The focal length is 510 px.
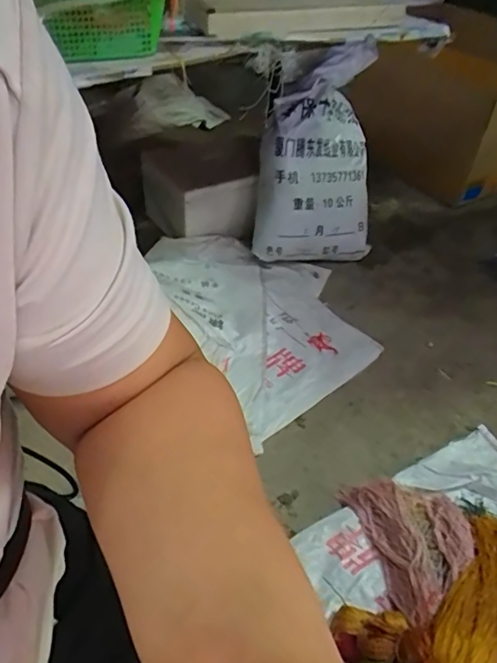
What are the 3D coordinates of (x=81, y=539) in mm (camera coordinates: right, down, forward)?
(-146, 182, 449)

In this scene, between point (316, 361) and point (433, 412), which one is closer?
point (433, 412)

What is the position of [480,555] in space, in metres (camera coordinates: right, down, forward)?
(0.411, 0.396, 0.906)

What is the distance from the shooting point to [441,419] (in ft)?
4.02

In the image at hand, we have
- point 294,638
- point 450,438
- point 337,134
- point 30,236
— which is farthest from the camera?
point 337,134

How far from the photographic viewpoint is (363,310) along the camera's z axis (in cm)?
150.5

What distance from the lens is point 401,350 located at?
1.38m

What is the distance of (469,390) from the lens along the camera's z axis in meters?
1.31

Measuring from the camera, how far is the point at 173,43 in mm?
1054

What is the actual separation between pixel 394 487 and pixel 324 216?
0.85m

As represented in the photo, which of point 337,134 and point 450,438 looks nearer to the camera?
point 450,438

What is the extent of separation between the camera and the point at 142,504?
0.23 m

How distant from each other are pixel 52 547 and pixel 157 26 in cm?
91.5

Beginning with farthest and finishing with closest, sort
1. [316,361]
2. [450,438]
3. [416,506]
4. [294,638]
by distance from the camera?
[316,361]
[450,438]
[416,506]
[294,638]

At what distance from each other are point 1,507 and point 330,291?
1319 millimetres

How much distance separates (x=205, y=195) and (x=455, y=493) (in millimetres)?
1235

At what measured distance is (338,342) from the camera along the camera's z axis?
1.37 m

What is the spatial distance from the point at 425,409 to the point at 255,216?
30.45 inches

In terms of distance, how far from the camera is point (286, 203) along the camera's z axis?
1514mm

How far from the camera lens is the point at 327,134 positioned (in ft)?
4.99

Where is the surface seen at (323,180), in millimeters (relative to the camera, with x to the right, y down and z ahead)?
(225, -449, 1529)

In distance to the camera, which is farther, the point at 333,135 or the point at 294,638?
the point at 333,135

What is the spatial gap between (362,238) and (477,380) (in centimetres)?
55.7
